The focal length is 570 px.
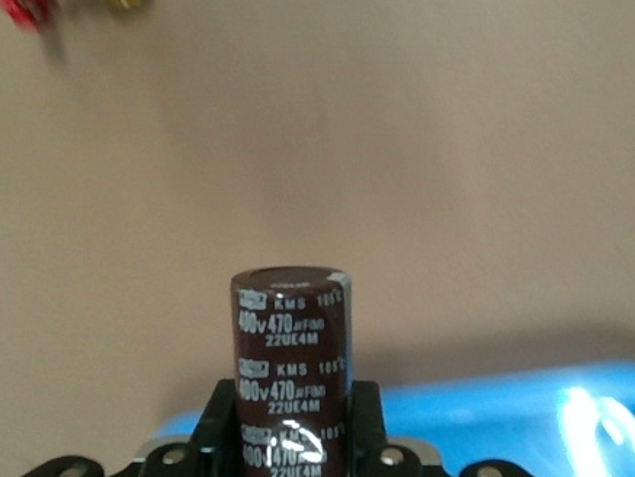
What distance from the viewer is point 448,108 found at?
0.879 feet

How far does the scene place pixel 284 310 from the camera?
128 mm

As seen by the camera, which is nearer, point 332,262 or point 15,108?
point 332,262

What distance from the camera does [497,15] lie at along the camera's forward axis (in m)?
0.260

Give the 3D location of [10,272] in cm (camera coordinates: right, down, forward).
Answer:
(-18.2, 2.0, 33.9)

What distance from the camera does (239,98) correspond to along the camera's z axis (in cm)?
29.5

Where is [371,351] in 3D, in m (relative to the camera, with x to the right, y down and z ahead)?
(0.027, 0.056, 0.284)

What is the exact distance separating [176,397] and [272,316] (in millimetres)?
209

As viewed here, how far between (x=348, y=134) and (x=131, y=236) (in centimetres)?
13.4

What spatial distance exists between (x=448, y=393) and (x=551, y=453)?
0.211ft

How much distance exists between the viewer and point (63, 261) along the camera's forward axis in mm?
329

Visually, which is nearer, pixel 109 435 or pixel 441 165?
pixel 441 165

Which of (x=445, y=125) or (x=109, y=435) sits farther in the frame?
(x=109, y=435)

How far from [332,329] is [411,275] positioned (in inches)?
5.93

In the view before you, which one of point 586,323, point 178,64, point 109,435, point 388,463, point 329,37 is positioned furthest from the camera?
point 109,435

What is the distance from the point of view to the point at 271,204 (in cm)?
29.4

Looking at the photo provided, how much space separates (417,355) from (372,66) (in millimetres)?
145

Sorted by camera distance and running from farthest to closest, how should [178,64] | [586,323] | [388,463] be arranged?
1. [178,64]
2. [586,323]
3. [388,463]

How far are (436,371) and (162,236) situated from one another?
0.162 meters

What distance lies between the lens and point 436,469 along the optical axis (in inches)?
4.85

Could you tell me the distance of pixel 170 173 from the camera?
12.13 inches

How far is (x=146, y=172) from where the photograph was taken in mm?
312

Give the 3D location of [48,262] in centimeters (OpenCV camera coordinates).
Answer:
(-15.7, 1.4, 33.1)
